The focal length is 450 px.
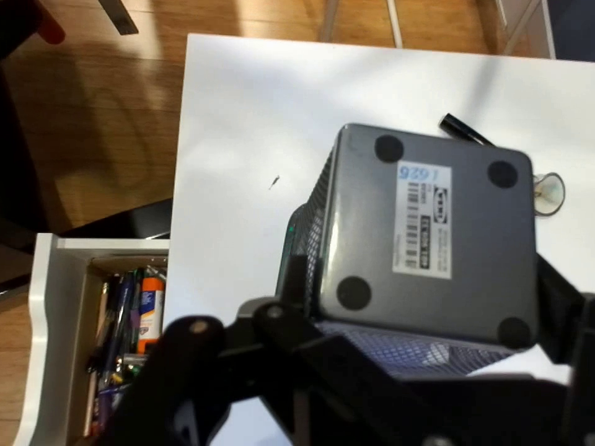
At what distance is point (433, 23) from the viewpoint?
127.9 cm

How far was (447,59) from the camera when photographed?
32.4 centimetres

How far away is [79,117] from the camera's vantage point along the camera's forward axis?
1122 mm

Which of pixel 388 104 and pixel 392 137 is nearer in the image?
pixel 392 137

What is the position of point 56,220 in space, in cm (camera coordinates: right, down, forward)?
(-54.6, -0.5, 107.4)

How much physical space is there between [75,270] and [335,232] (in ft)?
1.791

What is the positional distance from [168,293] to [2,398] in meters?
0.932

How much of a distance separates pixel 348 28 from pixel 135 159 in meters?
0.671

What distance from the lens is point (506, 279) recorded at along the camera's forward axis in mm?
133

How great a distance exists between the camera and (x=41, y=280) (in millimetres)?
559

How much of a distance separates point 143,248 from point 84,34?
0.847 m

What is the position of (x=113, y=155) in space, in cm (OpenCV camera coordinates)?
(-43.4, -16.1, 110.8)

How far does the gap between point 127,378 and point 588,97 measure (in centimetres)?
59.0

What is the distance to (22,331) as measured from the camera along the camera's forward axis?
1017 millimetres

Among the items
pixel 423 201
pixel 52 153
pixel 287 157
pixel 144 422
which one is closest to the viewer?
pixel 144 422

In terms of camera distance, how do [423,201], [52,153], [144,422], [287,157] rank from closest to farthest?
[144,422] < [423,201] < [287,157] < [52,153]

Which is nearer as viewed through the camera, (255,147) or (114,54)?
(255,147)

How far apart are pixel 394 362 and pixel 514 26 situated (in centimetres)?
119.0

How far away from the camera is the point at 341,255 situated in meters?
0.135

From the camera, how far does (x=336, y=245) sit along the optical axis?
0.446ft

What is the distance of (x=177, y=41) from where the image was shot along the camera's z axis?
1.174m

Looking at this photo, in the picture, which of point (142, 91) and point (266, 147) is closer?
point (266, 147)

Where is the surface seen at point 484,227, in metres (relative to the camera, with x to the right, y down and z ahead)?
(0.058, 0.001, 0.139)
